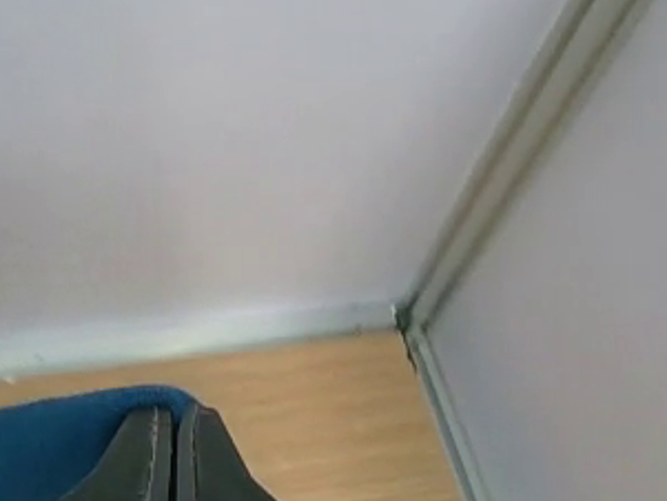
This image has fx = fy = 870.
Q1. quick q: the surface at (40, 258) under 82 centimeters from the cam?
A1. yes

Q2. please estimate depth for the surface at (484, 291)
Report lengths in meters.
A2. 0.713 meters

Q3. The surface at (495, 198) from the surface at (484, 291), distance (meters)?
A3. 0.083 meters

